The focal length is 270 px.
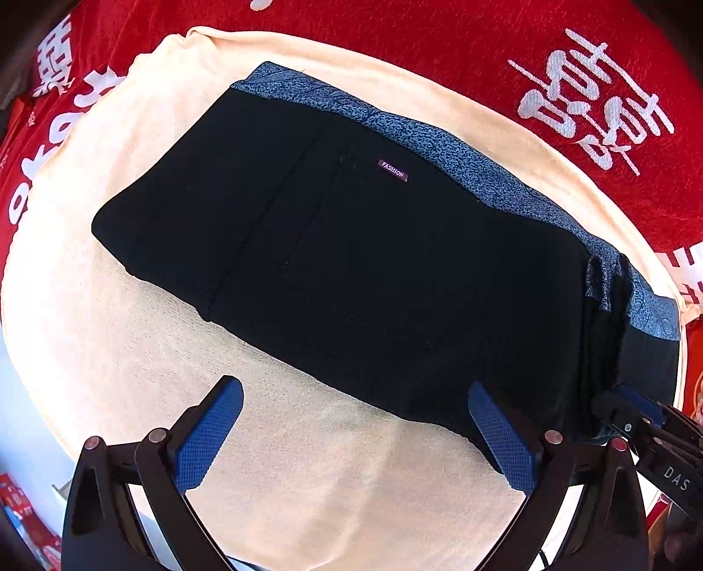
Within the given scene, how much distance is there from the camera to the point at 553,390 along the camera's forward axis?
0.466 feet

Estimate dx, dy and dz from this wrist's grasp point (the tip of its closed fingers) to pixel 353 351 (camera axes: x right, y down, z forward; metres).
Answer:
(0.000, -0.005, 0.027)

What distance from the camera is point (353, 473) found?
0.164m

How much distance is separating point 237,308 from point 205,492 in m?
0.151

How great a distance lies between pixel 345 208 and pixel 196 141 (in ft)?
0.434

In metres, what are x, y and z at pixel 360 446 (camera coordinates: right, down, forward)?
(0.004, 0.102, 0.168)

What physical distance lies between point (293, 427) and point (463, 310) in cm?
13.4

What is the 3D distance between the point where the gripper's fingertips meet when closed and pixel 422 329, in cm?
5.2

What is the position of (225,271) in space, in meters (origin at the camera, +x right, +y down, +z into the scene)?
(-0.080, -0.018, 0.153)

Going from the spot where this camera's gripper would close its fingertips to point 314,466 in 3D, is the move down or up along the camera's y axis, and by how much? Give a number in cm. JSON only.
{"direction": "down", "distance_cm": 8.1}

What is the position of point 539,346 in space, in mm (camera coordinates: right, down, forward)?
(126, 32, 151)

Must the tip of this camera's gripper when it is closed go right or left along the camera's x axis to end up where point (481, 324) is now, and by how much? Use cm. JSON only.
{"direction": "right", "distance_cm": 8.1}

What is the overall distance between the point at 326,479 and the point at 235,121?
27.9 centimetres

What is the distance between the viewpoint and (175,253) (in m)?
0.145

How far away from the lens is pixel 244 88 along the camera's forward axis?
170 mm

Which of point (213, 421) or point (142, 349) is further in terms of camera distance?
point (142, 349)

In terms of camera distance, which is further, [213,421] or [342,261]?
[342,261]

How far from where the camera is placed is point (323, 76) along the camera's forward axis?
21.0cm

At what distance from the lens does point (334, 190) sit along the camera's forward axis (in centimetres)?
17.1

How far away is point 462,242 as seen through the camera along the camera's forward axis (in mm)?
166

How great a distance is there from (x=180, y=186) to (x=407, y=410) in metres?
0.217

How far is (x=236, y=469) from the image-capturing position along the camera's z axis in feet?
0.499

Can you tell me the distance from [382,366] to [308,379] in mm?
49

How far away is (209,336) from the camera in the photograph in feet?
0.524
